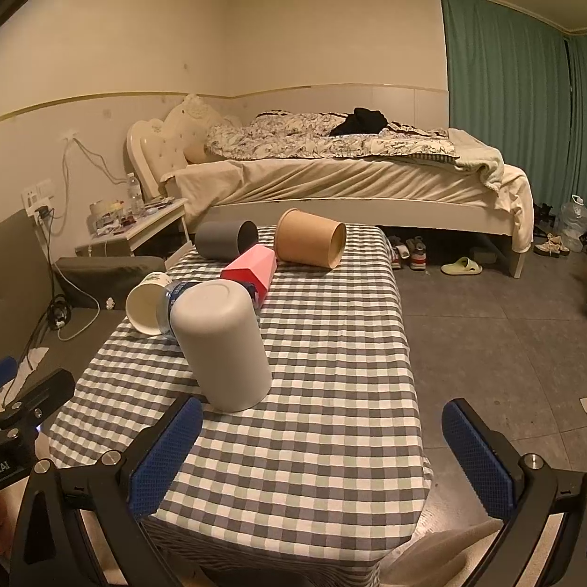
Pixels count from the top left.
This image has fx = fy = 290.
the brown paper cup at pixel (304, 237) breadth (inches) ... 3
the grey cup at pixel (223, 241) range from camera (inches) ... 18
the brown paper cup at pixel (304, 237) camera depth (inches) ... 16
